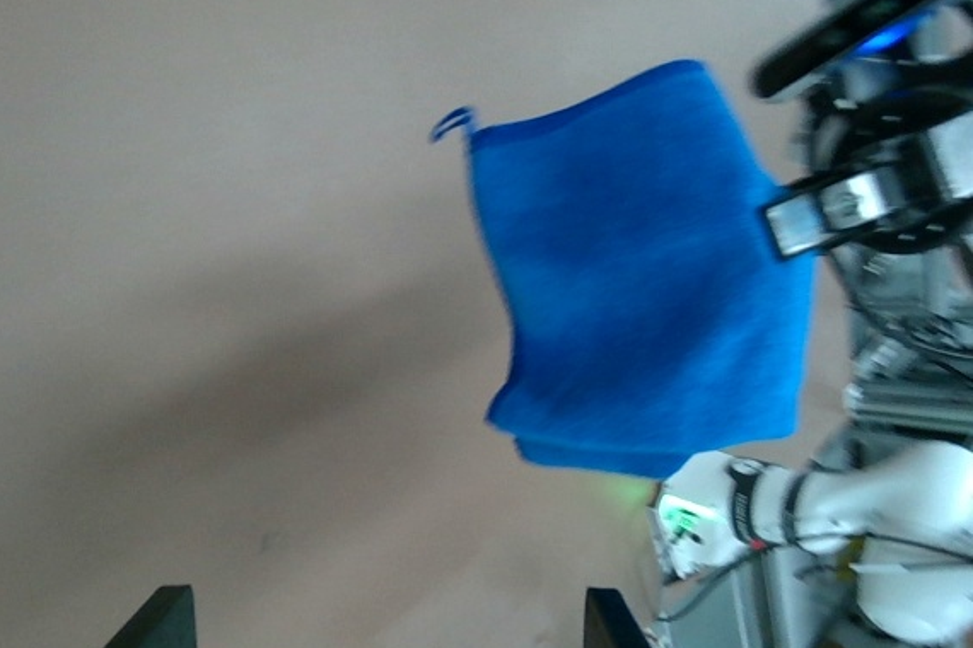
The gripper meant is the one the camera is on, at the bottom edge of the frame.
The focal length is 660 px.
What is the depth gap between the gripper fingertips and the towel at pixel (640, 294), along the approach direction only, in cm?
about 16.9cm
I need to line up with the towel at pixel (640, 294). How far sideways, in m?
right: 0.113m
